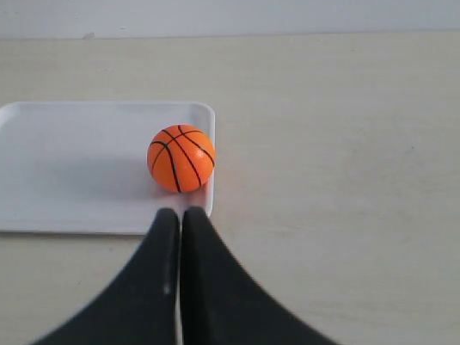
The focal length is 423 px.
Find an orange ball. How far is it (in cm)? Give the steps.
Location: (180, 159)
Endpoints: (147, 158), (214, 158)
Apparent span = 214 - 147 = 67 px
Actual span ≈ 5.8 cm
Depth = focal length × actual span / apparent span = 423 × 5.8 / 67 = 36.6 cm
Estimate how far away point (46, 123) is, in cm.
49.4
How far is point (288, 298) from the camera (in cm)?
29.1
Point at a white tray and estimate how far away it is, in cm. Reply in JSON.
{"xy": [40, 161], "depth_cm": 43.8}
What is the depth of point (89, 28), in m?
0.68
